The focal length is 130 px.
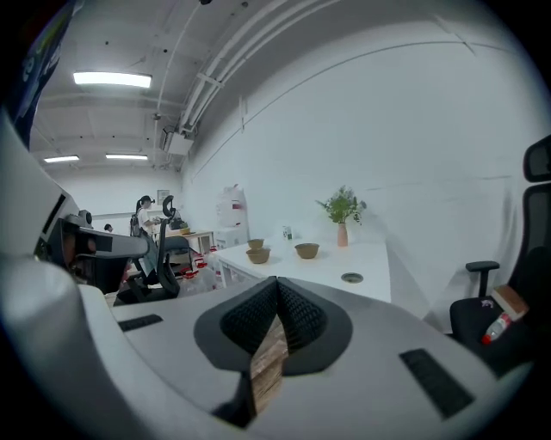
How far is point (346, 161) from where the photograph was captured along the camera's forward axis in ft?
2.491

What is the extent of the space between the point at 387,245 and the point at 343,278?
0.519 metres

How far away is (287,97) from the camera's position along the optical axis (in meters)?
1.013

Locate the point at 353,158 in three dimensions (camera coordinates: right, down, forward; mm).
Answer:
(486, -369, 728)

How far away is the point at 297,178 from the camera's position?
102.5 cm

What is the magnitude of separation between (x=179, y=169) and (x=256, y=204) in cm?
508.8

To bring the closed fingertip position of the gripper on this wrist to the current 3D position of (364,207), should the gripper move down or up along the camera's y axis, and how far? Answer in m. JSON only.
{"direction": "up", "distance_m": 0.092}

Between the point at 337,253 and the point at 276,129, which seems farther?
the point at 276,129

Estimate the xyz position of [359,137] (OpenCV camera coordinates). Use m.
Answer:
(0.525, -0.503, 0.682)

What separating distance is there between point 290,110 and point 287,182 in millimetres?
696

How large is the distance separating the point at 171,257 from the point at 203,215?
4.133ft

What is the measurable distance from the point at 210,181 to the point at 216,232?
4.322 feet

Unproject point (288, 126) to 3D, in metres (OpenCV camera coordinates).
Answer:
(0.100, -0.805, 1.036)

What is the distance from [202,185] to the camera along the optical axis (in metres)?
2.620

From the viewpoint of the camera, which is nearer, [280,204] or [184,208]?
[280,204]

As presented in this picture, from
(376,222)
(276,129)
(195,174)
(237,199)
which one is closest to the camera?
(376,222)

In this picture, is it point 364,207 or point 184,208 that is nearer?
point 364,207

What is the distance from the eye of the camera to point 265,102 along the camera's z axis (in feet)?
3.965

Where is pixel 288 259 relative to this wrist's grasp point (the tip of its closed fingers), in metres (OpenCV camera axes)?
(0.058, 0.151, 0.474)

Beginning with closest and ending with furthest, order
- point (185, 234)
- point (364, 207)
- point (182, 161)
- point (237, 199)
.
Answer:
point (364, 207)
point (237, 199)
point (185, 234)
point (182, 161)

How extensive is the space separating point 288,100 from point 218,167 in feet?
5.071

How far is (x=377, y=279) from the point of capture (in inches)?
11.99

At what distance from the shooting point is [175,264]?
149.2cm

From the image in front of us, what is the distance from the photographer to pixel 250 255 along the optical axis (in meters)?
0.560

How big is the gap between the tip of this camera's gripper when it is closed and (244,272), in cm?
52.0

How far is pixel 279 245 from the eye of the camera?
0.862 metres

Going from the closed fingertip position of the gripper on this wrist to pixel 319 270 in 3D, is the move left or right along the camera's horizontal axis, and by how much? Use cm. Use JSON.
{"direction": "right", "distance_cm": 16.0}
